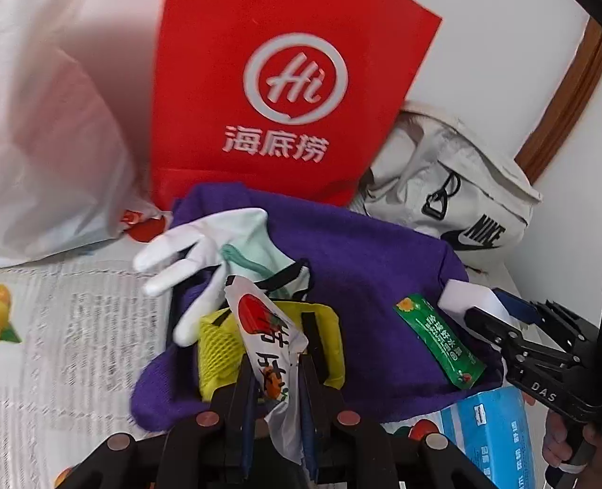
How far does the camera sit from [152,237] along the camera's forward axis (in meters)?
0.250

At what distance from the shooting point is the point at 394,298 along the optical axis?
0.995 feet

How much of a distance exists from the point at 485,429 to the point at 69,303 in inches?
14.49

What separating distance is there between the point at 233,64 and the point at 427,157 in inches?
9.19

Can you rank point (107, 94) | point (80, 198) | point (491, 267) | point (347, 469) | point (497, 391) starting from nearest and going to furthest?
point (347, 469)
point (80, 198)
point (497, 391)
point (107, 94)
point (491, 267)

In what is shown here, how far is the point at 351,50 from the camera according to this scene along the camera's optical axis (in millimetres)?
201

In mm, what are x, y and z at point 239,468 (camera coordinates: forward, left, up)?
(55, 14, -55)

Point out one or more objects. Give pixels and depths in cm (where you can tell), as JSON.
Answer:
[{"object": "yellow pouch", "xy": [219, 348], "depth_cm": 16.3}, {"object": "white glove", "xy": [195, 254], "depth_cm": 19.8}, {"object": "blue tissue pack", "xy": [497, 437], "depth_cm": 16.6}, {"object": "fruit-print tablecloth", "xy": [20, 362]}, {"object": "purple towel", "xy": [355, 263], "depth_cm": 31.6}, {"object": "green sachet", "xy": [441, 339], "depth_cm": 27.4}]

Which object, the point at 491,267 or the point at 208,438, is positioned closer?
the point at 208,438

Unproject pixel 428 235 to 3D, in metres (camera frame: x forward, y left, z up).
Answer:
(0.358, -0.168, 0.017)

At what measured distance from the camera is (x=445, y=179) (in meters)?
0.321

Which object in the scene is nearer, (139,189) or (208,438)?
(208,438)

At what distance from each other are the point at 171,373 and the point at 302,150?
222 mm

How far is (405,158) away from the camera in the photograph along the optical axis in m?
0.324

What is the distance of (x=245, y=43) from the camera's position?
178 mm

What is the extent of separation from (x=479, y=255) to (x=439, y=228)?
0.363ft

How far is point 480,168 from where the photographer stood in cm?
31.0

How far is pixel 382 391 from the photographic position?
0.220 meters
